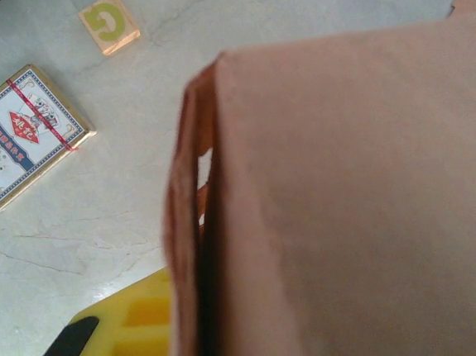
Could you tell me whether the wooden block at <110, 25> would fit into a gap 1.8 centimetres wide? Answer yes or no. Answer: No.
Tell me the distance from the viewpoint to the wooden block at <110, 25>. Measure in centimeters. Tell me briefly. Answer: The wooden block at <110, 25> has a depth from the camera of 21.5 centimetres.
